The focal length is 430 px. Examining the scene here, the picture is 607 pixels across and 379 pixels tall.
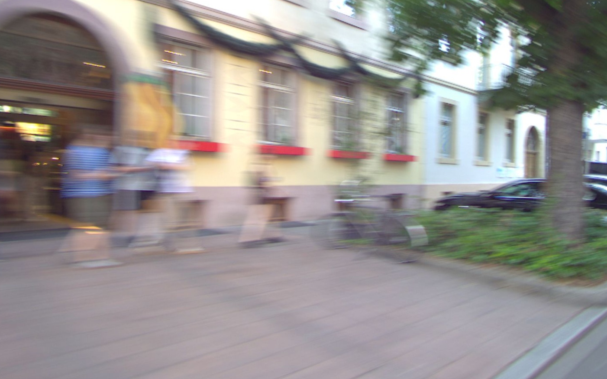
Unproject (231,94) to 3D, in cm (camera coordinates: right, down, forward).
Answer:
(-155, -197, 915)

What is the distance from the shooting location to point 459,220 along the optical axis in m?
6.78

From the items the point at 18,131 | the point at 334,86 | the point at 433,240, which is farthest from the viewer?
the point at 18,131

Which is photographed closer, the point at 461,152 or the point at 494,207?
the point at 494,207

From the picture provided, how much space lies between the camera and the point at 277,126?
36.0ft

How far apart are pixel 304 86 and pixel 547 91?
230 inches

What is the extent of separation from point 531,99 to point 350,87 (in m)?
6.41

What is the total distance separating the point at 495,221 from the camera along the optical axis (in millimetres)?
7332

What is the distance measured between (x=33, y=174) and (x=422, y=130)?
11.2m

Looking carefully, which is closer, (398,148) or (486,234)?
(486,234)

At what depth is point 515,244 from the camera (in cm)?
596

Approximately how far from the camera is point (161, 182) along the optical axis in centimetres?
610

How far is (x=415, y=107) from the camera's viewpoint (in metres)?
14.0

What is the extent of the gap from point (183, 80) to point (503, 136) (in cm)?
1499

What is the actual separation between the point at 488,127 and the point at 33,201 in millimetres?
15712

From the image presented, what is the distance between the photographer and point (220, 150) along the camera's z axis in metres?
9.08

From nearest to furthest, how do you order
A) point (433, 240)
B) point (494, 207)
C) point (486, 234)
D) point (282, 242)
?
1. point (486, 234)
2. point (433, 240)
3. point (282, 242)
4. point (494, 207)

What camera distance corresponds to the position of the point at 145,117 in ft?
26.0

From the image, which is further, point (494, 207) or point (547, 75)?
point (494, 207)

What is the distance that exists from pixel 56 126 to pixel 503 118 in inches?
668

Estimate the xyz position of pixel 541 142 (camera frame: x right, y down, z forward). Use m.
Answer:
(12.31, -2.33, 22.19)

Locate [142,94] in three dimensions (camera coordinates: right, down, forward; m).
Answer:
(-2.96, -1.69, 7.87)

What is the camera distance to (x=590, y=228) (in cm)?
658
